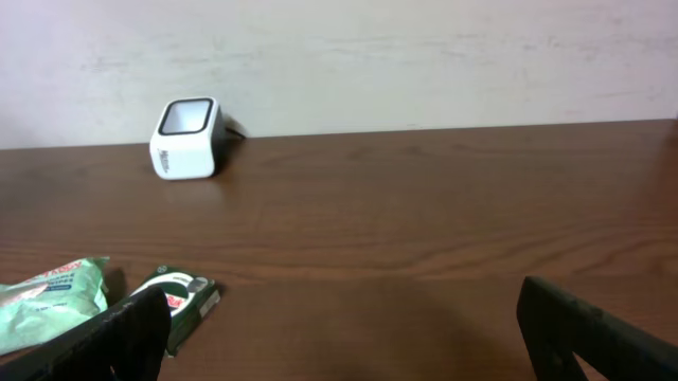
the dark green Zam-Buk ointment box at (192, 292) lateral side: left
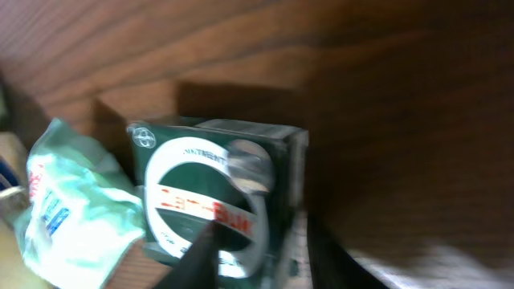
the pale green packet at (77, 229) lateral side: left
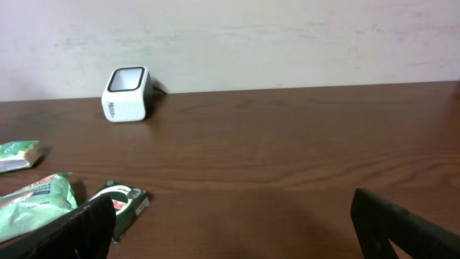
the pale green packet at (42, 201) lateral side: left
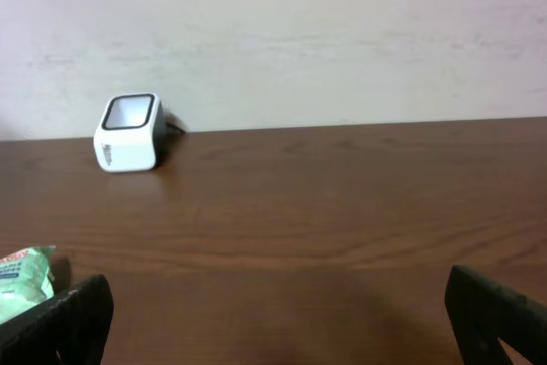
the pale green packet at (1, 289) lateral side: left
